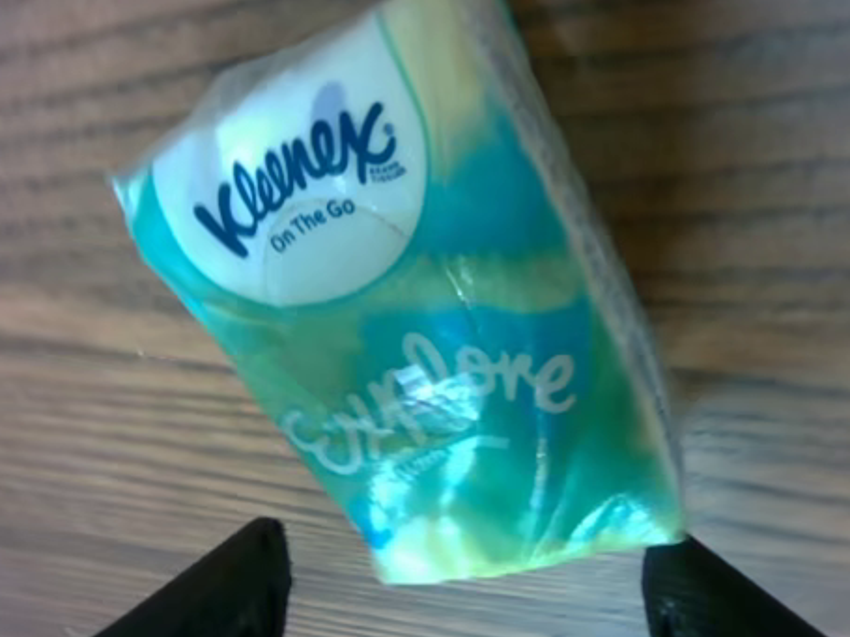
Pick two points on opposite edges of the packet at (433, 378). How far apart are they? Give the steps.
Actual size ≈ 7.2 cm
Endpoints: (285, 49), (520, 570)
Size in pixels = √((520 - 285)² + (570 - 49)²) = 572 px
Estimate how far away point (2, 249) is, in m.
0.115
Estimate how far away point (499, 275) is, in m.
0.067
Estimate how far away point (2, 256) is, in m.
0.116
